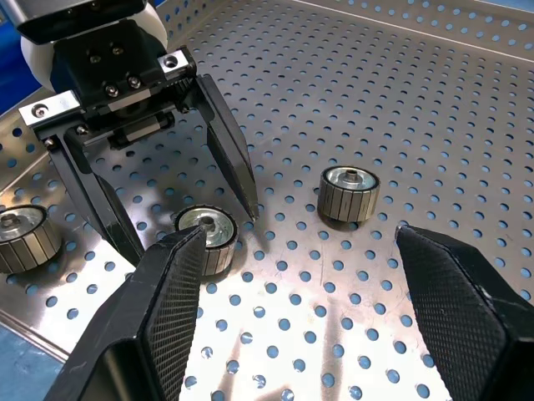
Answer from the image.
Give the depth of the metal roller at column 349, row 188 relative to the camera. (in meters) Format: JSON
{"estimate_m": 0.199}

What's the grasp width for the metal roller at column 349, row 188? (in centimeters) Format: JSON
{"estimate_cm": 3.4}

